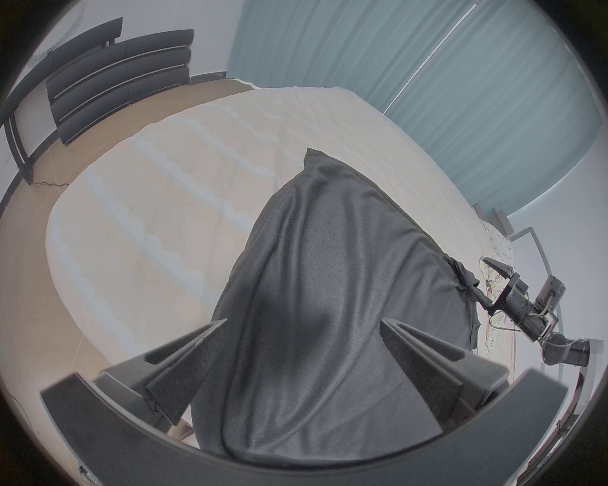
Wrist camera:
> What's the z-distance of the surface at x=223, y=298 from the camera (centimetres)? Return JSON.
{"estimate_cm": 12.1}
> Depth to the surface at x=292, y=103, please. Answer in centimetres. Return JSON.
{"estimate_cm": 35.1}
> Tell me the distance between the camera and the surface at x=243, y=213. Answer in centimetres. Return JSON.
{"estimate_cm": 17.0}
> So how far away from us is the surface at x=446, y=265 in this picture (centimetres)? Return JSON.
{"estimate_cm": 28.9}
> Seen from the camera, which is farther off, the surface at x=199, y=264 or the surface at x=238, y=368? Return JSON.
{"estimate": "surface at x=199, y=264"}
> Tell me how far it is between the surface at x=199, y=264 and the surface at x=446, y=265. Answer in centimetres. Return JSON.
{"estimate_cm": 44.0}
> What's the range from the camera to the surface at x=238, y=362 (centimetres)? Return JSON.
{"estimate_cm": 10.7}
